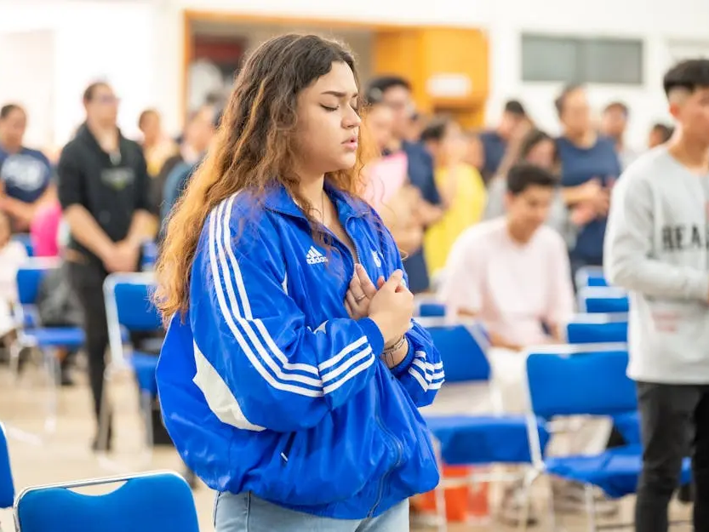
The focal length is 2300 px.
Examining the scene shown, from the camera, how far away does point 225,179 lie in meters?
3.89

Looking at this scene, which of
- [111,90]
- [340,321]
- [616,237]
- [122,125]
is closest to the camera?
[340,321]

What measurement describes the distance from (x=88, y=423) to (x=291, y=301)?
9.29m

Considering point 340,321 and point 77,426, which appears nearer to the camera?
point 340,321

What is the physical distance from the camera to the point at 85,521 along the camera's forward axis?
4404 millimetres

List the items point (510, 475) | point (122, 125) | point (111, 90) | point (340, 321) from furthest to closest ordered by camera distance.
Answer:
point (122, 125)
point (111, 90)
point (510, 475)
point (340, 321)

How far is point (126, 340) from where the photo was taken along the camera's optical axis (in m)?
14.9

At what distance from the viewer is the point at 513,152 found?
1370 cm

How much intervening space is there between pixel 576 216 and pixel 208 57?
1872 centimetres

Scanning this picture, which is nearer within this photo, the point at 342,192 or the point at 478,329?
the point at 342,192

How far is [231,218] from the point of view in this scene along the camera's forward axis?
371cm

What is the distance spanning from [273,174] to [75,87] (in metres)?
22.8

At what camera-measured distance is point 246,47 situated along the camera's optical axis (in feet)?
104

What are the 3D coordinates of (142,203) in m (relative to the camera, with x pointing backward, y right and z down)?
(-11.38, -1.05, -0.31)

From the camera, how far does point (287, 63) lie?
3.82m

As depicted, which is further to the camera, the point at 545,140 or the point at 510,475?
the point at 545,140

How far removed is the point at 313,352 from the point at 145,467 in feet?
23.2

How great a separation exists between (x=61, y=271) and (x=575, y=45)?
17.0m

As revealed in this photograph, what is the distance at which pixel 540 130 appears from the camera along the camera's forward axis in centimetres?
1276

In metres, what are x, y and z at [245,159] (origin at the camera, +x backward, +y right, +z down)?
(-3.89, -0.18, -0.18)

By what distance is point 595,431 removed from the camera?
9.32 meters

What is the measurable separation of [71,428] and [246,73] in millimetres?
8791

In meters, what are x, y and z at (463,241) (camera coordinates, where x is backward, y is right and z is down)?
(-9.47, 0.45, -0.10)
